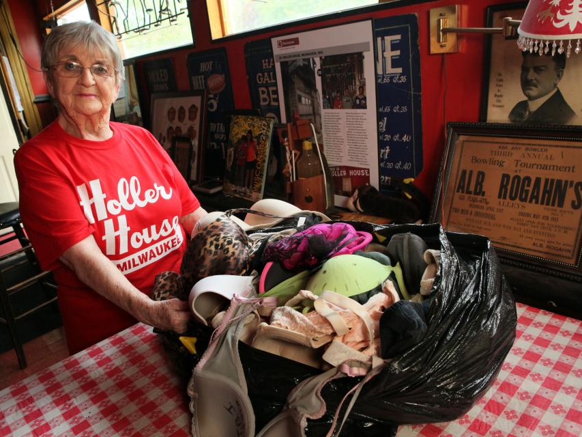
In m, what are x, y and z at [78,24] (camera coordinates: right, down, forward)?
(-0.65, -0.59, 1.27)

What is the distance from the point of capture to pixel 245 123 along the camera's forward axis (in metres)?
2.78

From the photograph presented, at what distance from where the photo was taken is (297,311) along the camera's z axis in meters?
0.81

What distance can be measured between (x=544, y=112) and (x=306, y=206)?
1125 mm

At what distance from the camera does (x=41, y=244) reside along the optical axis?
1175 millimetres

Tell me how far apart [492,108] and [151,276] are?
4.77ft

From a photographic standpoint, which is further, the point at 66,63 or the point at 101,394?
the point at 66,63

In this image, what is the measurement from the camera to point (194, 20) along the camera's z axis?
3.08 metres

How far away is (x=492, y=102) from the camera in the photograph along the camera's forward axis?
64.8 inches

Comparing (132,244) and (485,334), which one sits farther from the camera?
(132,244)

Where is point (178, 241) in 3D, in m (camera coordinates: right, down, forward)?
(-0.40, 0.08, 1.45)

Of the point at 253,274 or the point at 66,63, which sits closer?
the point at 253,274

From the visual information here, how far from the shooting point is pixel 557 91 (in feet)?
4.80

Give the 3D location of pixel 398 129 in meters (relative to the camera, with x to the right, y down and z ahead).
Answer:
(0.52, -0.43, 2.00)

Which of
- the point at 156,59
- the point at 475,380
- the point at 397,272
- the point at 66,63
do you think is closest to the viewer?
the point at 475,380

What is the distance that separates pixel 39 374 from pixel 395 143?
1695mm

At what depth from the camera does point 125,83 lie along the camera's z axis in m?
4.03

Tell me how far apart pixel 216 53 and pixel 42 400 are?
8.47 feet

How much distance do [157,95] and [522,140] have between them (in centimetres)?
308

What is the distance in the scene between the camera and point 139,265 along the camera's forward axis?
4.42ft

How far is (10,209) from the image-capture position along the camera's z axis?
2.62 meters

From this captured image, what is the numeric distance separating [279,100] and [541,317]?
1.95 meters

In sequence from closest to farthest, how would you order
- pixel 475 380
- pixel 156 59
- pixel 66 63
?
pixel 475 380 → pixel 66 63 → pixel 156 59
